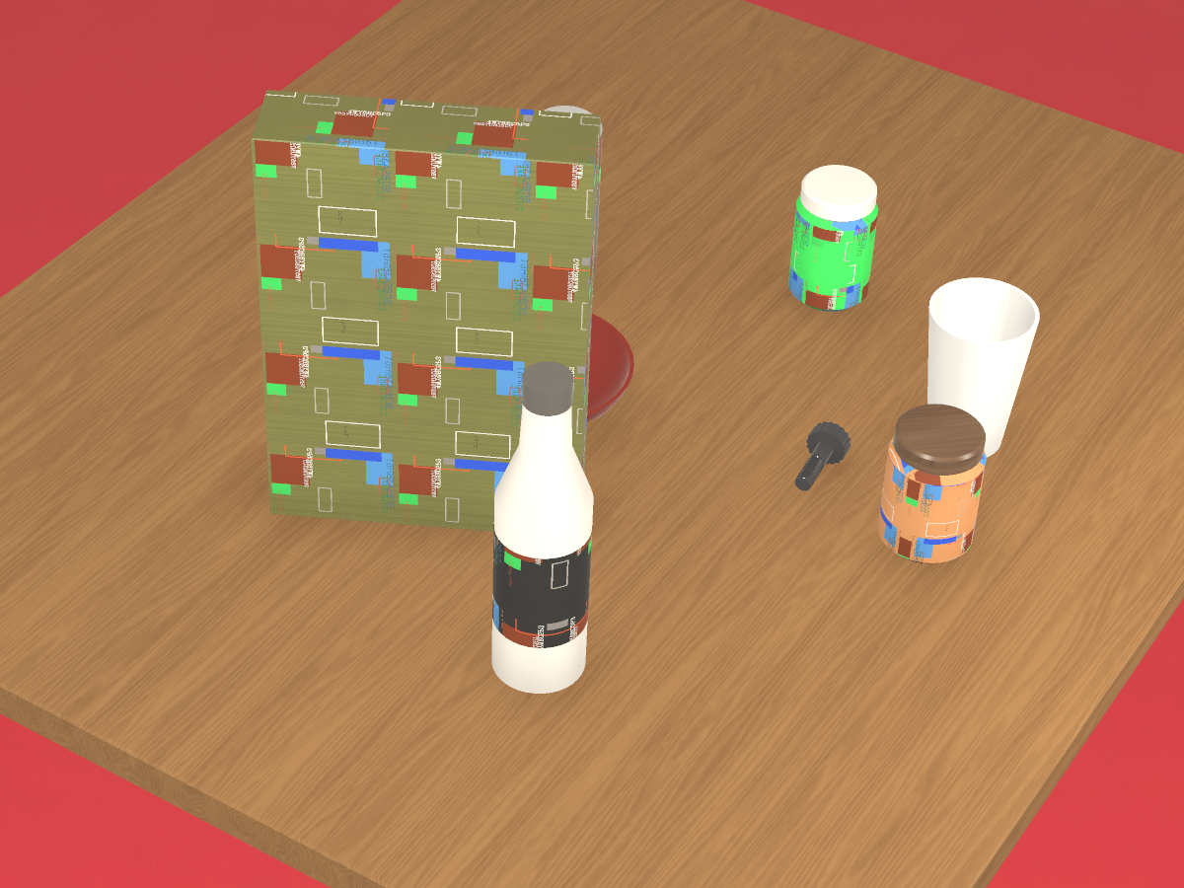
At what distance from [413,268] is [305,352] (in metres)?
0.102

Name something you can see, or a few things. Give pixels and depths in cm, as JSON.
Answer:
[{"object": "box", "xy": [415, 296], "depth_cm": 173.0}, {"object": "bottle", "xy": [542, 544], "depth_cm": 165.7}]

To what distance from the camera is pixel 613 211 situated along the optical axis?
2141mm

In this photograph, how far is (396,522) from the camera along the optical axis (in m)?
1.854

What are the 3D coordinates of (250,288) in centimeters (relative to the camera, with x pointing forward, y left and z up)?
(204.9, 25.4, 11.5)

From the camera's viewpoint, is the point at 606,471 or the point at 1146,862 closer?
the point at 606,471

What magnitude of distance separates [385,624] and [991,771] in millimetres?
397

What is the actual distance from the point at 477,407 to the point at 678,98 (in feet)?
1.864

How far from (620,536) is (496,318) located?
0.657 ft

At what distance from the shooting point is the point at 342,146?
5.453 feet

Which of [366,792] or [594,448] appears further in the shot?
[594,448]

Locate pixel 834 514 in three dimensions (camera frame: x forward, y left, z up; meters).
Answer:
(1.879, -0.165, -0.048)

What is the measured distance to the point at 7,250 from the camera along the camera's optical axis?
3.467 meters

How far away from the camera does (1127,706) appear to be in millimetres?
2922

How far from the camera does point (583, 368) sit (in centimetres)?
175.6

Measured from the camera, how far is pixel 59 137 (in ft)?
12.015

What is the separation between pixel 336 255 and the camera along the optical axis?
1714 mm

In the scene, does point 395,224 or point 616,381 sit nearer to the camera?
point 395,224
